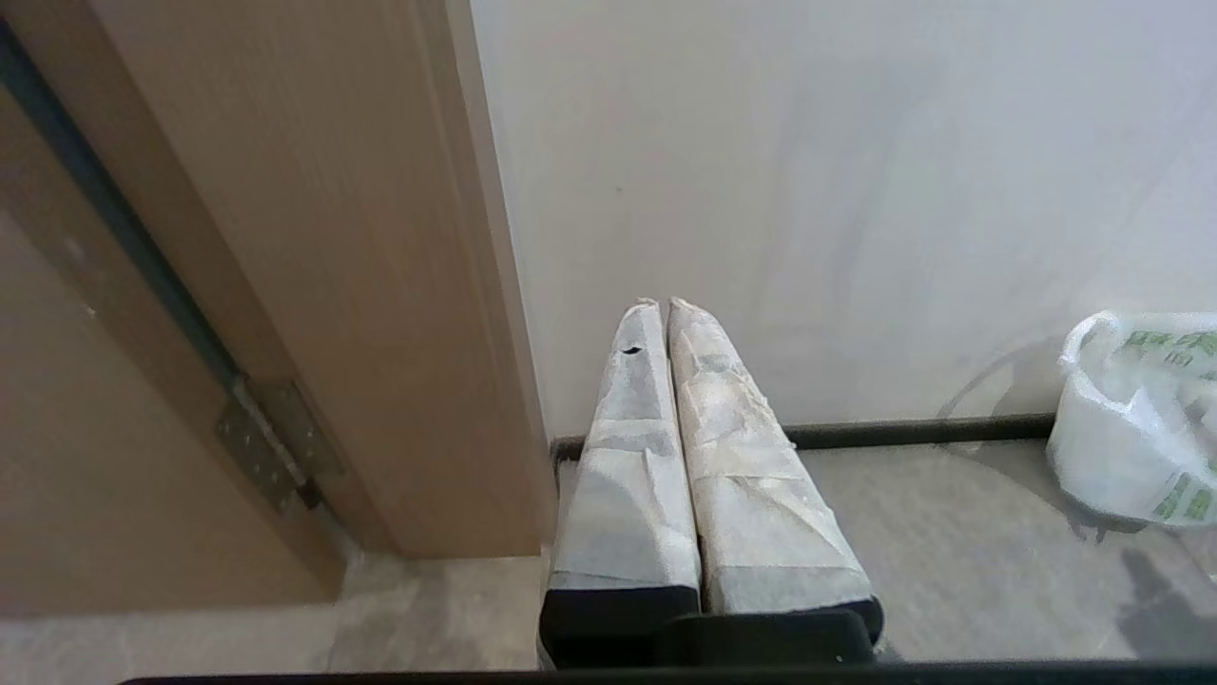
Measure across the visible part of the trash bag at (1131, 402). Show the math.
Real span ≈ 25.9 cm
Edges: (1131, 314), (1131, 522)
Apparent span = 522 − 314 = 208 px
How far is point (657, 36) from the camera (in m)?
0.512
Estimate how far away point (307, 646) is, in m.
0.725
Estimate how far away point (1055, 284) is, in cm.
71.9
